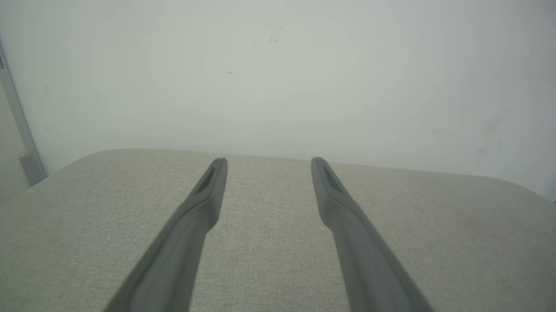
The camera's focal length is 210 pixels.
- What depth would a depth sensor at the camera report for pixel (299, 212)?
- 13 inches
- Work out how far pixel (237, 229) is from the camera's viewpoint.
- 11 inches
- What's the distance between pixel (299, 212) and pixel (446, 97)?
- 24 inches
- Which is further off, pixel (364, 238) or pixel (254, 277)?
- pixel (254, 277)
- Give me the range from the camera to pixel (200, 11).
- 20 inches
- Given 24 inches, is pixel (50, 192) nearer the camera than that?
- yes
- Can you tell how far pixel (446, 97) is from the camera?
- 24 inches
- Find the real distance, not the image one, between pixel (50, 192) and pixel (237, 229).
- 12 inches
